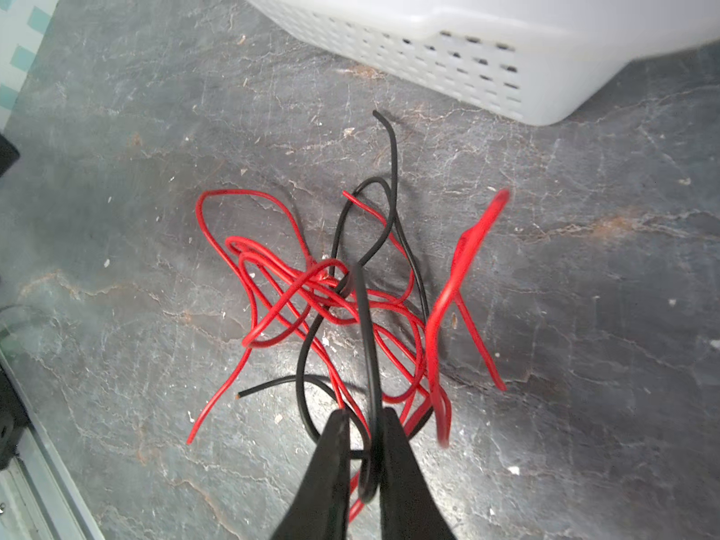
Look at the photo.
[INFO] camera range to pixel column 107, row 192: 30 cm.
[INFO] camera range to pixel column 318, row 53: 22 cm.
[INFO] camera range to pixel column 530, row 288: 15 cm.
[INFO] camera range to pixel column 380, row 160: 19 cm.
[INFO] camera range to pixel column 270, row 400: 20 cm.
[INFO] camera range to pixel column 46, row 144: 36 cm.
